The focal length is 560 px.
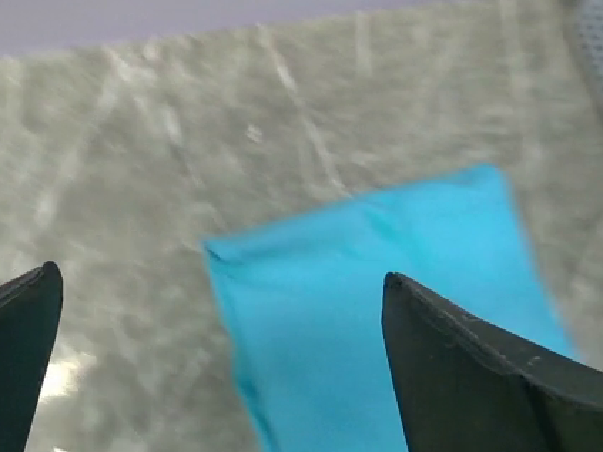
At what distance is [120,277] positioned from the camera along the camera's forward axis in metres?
0.364

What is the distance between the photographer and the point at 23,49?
378mm

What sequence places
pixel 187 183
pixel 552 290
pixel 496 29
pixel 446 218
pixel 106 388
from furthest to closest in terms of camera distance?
pixel 496 29 → pixel 552 290 → pixel 446 218 → pixel 187 183 → pixel 106 388

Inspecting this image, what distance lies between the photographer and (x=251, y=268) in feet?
1.279

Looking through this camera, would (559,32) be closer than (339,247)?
No

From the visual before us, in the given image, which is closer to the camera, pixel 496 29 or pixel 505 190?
pixel 505 190

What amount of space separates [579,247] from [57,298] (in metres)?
0.448

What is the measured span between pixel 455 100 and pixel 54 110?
321mm

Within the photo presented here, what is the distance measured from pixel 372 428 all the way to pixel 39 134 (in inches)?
11.88

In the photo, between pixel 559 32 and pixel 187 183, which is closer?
pixel 187 183

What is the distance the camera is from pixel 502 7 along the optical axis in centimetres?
52.5

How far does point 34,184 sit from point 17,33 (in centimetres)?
10.6

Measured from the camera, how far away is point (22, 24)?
14.04 inches

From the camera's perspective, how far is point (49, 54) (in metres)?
0.387

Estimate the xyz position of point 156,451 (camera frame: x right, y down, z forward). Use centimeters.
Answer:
(-9.2, 14.2, 34.6)

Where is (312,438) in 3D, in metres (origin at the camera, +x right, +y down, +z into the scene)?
(0.007, 0.137, 0.364)

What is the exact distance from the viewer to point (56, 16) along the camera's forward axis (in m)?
0.361

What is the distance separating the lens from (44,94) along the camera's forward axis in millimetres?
378

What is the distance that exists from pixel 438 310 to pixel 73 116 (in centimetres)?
34.0

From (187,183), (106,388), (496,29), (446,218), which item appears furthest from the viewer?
(496,29)

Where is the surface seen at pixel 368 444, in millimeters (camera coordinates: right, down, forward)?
(43, 143, 372)

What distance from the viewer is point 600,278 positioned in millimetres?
481

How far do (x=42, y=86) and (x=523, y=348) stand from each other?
0.378 m
